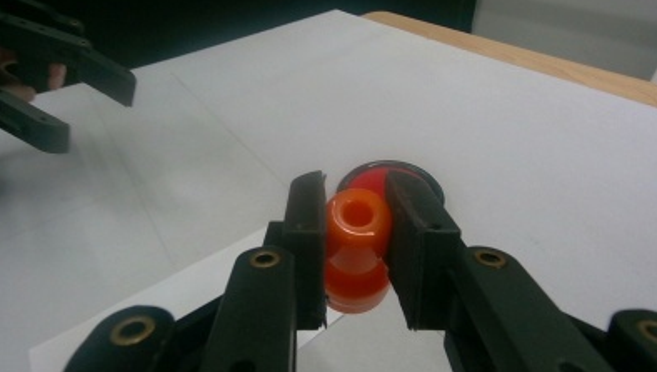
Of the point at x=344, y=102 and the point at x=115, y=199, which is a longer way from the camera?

the point at x=344, y=102

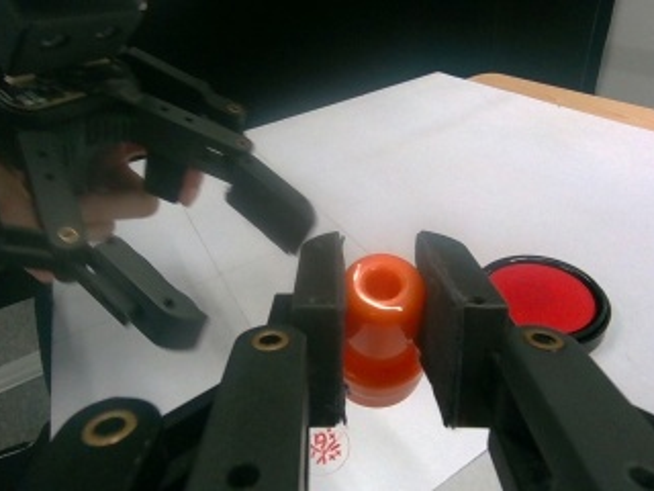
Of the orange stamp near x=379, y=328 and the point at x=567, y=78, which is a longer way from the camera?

the point at x=567, y=78

